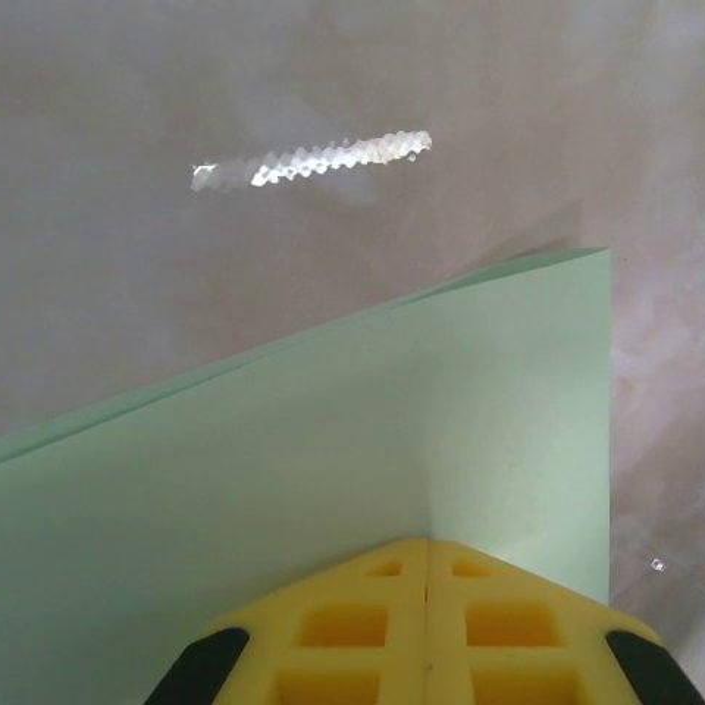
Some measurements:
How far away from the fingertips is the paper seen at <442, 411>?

roughly 0.027 m

